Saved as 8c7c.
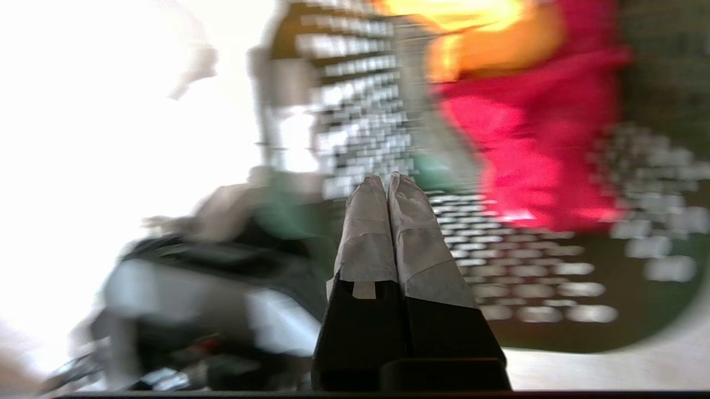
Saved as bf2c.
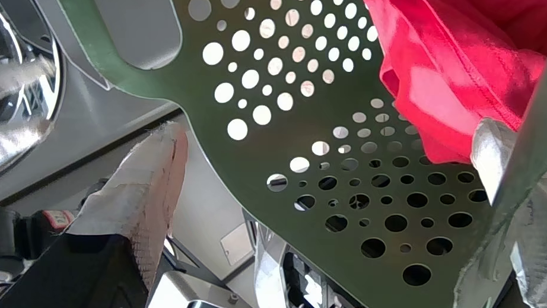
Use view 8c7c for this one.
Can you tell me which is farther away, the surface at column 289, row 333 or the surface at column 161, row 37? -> surface at column 161, row 37
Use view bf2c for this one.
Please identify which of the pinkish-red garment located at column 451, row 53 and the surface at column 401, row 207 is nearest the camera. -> pinkish-red garment located at column 451, row 53
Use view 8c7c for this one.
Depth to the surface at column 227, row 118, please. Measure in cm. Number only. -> 64.6
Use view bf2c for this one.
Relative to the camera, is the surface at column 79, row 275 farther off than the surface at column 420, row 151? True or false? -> False
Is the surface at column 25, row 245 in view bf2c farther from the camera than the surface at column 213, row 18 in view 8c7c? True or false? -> False
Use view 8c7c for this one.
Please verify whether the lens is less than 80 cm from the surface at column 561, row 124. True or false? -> True
